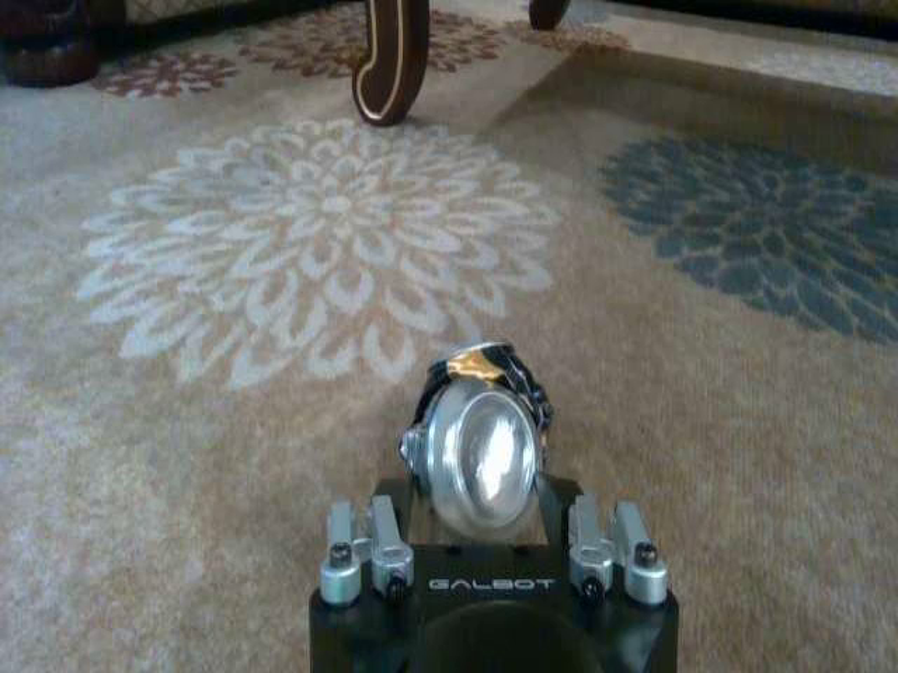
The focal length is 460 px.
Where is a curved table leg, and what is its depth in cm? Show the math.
Position in the image: (387, 77)
Endpoints: (366, 56), (426, 67)
Span in the image = sqrt((426 - 366)**2 + (67 - 56)**2) = 61 px
Real span ~ 7.9 cm
Depth = focal length * real span / span in the image = 460 * 7.9 / 61 = 59.6 cm
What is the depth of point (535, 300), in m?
0.370
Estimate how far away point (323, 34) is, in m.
0.984
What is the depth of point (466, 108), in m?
0.693
